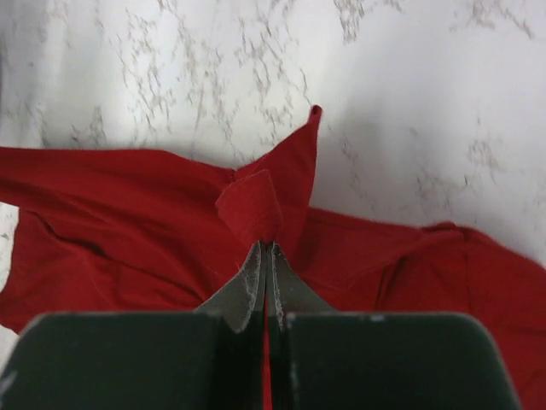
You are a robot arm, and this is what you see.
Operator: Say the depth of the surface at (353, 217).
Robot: about 295 millimeters
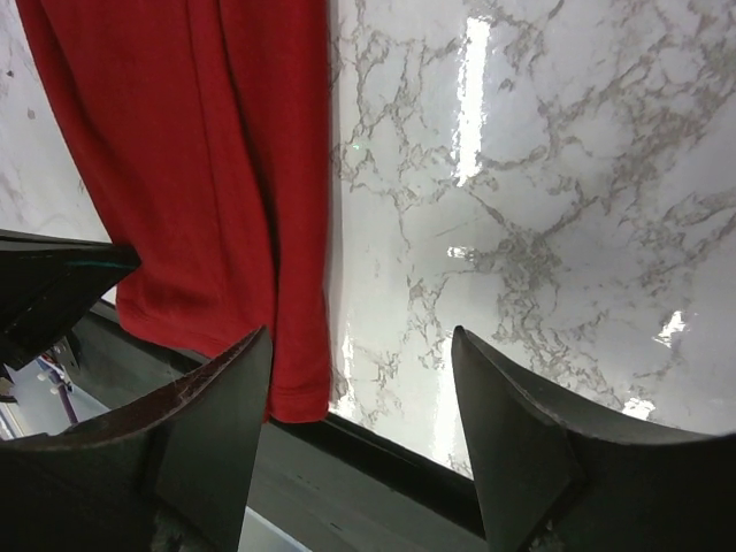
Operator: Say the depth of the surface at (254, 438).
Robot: about 126 millimeters
